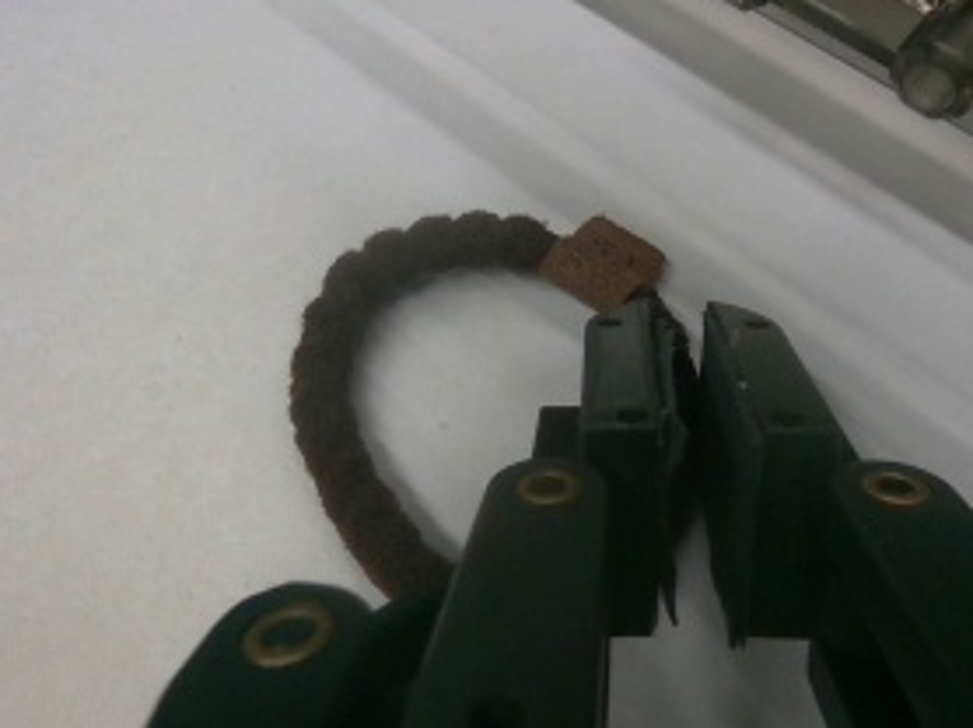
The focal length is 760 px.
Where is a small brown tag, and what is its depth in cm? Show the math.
Pixel: (603, 264)
Endpoints: (581, 300), (626, 233)
Apparent size = sqrt((626 - 581)^2 + (300 - 233)^2) = 81 px
Real size: about 1.4 cm
Depth = focal length * real size / apparent size = 760 * 1.4 / 81 = 13.1 cm
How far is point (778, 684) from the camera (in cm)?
9.9
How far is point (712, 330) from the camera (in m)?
0.10
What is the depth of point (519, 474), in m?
0.07
